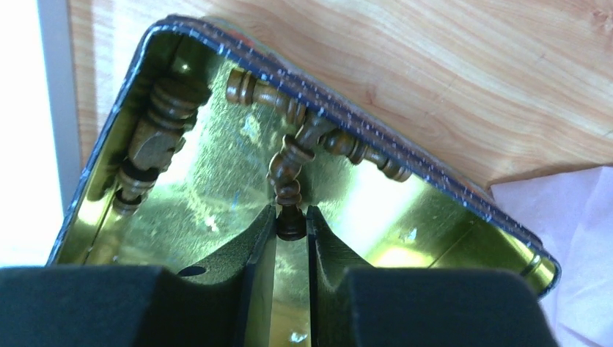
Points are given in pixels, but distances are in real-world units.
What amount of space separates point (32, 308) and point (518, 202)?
18.8 centimetres

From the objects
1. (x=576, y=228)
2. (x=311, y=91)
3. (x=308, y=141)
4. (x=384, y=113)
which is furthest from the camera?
(x=576, y=228)

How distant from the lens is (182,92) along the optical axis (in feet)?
0.377

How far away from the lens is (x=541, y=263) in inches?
4.99

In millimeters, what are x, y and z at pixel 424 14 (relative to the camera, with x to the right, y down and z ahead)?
(47, -64, 126)

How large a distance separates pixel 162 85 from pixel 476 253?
165 millimetres

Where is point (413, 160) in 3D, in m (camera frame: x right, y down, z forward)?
(0.034, -0.004, 0.100)

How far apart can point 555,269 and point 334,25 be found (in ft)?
0.422

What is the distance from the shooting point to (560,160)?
0.534 ft

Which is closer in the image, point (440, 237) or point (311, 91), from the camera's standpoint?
point (311, 91)

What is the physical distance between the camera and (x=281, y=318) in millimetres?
198

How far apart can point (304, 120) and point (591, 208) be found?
0.160 metres

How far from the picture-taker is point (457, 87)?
0.141 metres

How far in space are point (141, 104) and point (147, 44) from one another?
0.115 feet

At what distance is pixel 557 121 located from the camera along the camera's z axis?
153 mm

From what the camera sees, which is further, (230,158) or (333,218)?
(333,218)

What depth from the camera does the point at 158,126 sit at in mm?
118

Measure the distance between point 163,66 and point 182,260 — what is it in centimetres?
10.7

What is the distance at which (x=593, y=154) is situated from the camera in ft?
0.533

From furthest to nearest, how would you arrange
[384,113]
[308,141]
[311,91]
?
[384,113] > [308,141] > [311,91]

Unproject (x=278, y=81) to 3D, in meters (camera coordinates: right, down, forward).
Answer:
(-0.007, -0.023, 0.080)

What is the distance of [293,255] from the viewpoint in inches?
6.89
